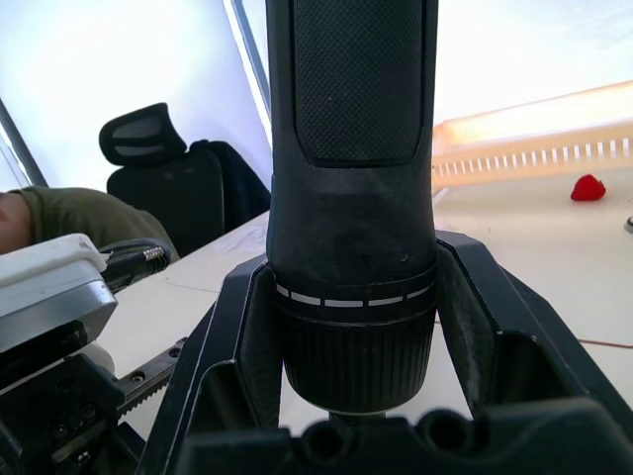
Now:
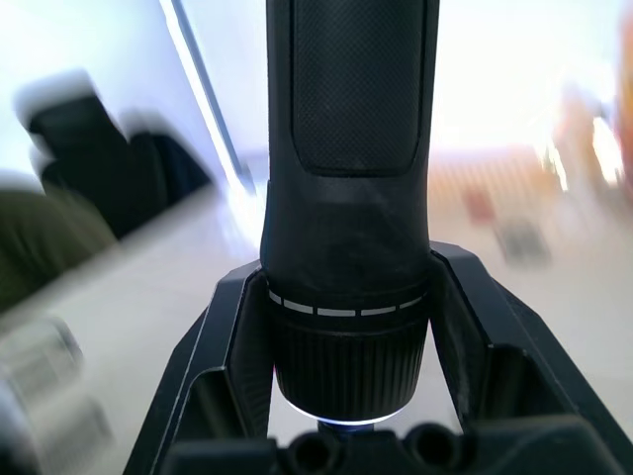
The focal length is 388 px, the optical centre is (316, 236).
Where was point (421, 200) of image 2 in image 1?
on the gripper
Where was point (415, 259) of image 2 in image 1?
on the gripper
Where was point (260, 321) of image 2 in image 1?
on the gripper
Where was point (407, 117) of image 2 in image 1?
on the gripper
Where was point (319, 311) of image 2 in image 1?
moved
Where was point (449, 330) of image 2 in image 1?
on the gripper
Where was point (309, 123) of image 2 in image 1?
on the gripper
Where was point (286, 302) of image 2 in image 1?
on the gripper
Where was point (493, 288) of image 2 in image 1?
on the gripper
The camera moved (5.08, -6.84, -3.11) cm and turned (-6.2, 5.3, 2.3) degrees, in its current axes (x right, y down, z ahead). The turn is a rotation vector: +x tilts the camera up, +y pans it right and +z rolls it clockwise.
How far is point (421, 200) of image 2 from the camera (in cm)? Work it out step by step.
In image 1: it moves with the camera, so can't triangulate
Depth ≈ 7.7 cm
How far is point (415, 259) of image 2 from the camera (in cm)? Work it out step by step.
In image 1: it moves with the camera, so can't triangulate
Depth ≈ 7.8 cm
